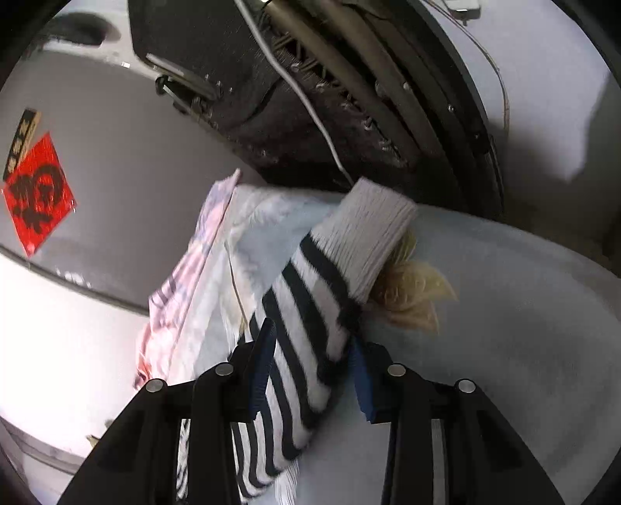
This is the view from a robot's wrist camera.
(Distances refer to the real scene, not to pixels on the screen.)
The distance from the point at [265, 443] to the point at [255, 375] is 5 inches.
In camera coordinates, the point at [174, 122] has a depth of 23 inches.
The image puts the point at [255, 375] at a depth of 3 inches.
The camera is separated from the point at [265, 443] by 6 inches.
